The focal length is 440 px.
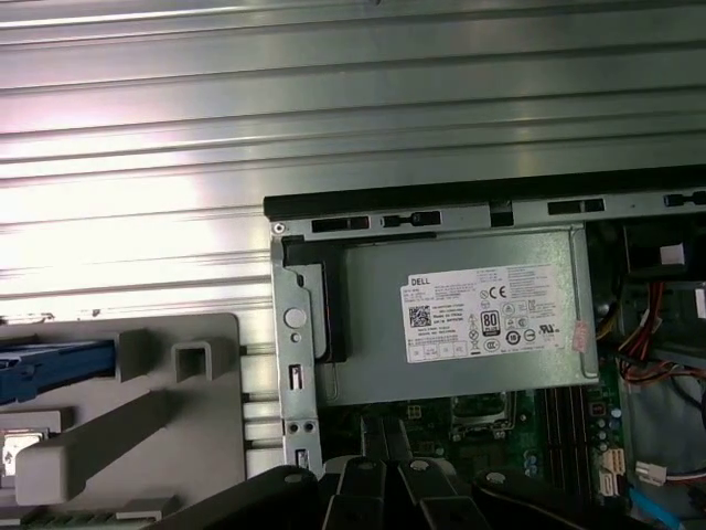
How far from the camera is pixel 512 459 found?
346mm

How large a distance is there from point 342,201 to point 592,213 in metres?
0.12

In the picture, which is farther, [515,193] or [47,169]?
[47,169]

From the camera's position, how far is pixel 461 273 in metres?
0.21

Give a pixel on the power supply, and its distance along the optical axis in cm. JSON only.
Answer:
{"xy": [463, 320], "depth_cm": 21.2}

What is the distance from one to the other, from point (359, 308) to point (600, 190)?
12.7 cm

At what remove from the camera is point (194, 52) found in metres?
0.38

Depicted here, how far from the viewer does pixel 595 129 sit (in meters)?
0.38

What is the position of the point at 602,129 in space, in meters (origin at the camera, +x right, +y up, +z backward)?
(0.219, 0.124, -0.379)

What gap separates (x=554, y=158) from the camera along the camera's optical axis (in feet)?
1.24

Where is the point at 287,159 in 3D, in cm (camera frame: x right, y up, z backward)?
(-5.7, 9.6, -37.7)

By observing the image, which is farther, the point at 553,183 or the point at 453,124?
the point at 453,124

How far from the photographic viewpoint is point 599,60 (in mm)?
381

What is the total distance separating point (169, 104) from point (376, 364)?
0.31 metres

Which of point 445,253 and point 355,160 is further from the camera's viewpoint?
point 355,160

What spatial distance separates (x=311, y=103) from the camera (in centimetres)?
37.9

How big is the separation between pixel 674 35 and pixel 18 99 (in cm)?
58.2

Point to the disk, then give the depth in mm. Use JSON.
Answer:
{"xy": [55, 368], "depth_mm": 264}

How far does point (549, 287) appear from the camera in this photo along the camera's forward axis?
8.37 inches
